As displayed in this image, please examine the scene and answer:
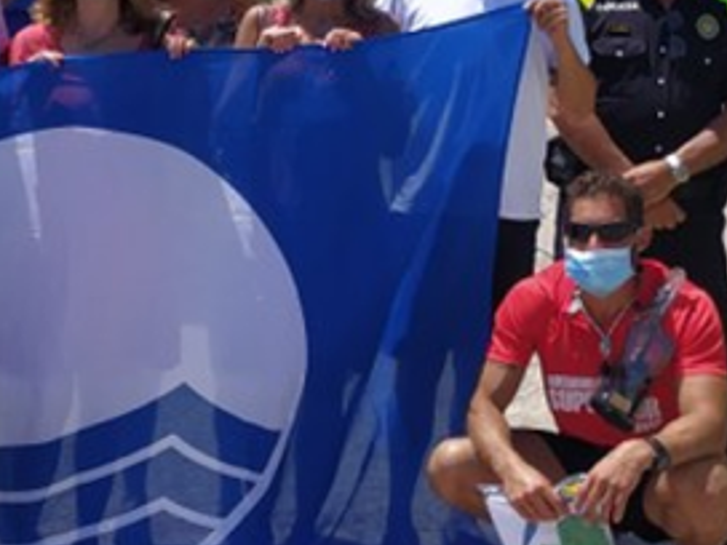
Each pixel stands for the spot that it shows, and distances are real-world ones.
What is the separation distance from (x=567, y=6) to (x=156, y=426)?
1.92 m

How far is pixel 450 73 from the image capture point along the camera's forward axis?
5580 millimetres

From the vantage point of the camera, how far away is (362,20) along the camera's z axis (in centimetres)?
568

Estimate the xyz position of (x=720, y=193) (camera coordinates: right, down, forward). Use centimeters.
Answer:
(124, -29, 610)

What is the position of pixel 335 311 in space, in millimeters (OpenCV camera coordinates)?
(-96, 125, 5551)

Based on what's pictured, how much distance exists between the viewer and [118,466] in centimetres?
540

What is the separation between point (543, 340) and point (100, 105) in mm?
1558

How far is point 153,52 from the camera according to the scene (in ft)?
17.4

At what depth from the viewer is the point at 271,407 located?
18.1ft

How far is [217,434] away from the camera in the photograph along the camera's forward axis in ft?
18.0

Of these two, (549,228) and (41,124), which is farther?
(549,228)

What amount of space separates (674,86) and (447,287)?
105cm

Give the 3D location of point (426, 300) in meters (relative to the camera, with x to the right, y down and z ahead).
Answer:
(0.20, 0.09, 5.65)

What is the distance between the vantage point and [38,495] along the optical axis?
17.6ft

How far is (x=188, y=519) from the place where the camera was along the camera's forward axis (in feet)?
17.9

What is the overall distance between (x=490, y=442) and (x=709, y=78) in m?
1.65

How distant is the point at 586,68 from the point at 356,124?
789 millimetres

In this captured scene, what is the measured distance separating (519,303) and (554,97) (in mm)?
866

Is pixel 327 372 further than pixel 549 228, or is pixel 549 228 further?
pixel 549 228

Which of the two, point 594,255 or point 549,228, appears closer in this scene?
point 594,255

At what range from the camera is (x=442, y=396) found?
225 inches
